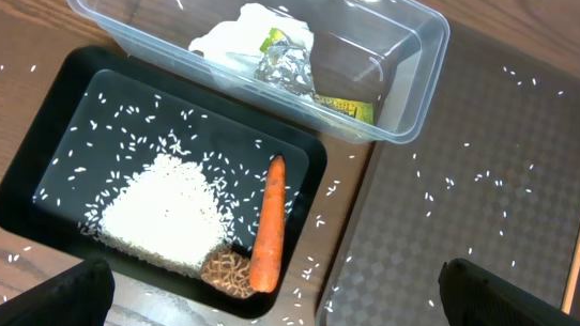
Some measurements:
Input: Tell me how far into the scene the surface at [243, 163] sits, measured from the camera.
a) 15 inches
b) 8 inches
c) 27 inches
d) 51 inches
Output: a) 15 inches
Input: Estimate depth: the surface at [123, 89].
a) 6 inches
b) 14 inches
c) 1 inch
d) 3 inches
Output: b) 14 inches
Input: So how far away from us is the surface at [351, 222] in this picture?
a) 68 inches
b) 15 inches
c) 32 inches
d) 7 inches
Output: b) 15 inches
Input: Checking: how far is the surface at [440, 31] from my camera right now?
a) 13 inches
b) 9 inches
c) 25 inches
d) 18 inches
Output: a) 13 inches
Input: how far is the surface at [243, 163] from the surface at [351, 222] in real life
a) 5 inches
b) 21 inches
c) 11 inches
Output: a) 5 inches
